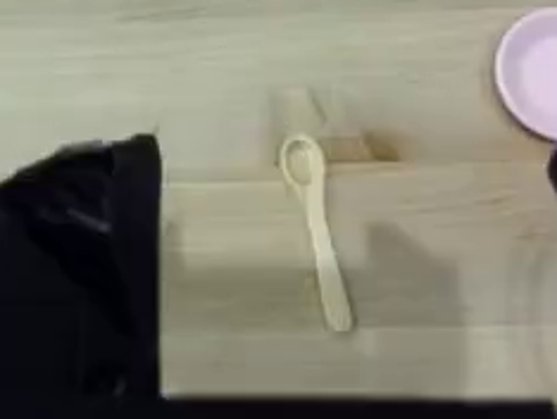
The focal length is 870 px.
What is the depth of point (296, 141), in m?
0.500
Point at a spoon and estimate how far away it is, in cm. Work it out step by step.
Position in the image: (303, 165)
Edge pixels: (295, 134), (344, 328)
Size in the image = √((344 − 295)² + (328 − 134)²) = 200 px
Physical size ≈ 11.1 cm
Distance from the camera = focal length × physical size / size in the image = 870 × 11.1 / 200 = 48.3 cm
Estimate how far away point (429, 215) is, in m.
0.488
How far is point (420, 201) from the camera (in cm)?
49.0
